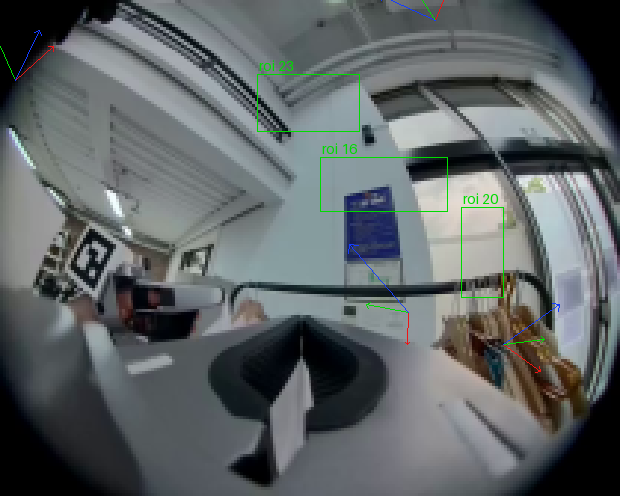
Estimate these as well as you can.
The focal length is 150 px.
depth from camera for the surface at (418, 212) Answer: approximately 67.0cm
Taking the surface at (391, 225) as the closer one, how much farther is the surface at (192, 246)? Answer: approximately 238.9cm
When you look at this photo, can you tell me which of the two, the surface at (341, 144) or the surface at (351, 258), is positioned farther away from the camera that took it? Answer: the surface at (341, 144)
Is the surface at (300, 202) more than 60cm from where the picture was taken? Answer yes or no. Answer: yes
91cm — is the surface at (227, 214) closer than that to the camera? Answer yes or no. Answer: no
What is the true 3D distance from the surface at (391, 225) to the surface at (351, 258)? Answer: approximately 29.3cm
